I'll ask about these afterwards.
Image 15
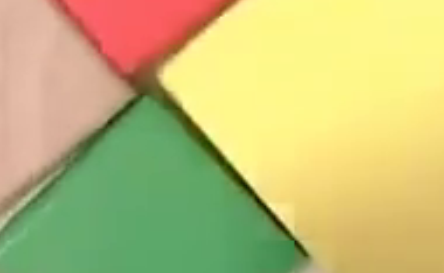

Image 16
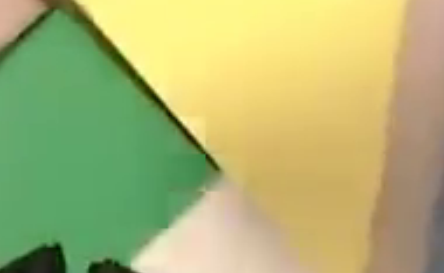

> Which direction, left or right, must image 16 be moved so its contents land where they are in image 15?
right
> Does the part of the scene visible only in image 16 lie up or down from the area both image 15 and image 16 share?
down
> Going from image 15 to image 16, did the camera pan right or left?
right
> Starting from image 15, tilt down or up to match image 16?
down
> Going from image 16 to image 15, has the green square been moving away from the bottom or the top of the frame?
the top
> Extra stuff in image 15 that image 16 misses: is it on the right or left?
left
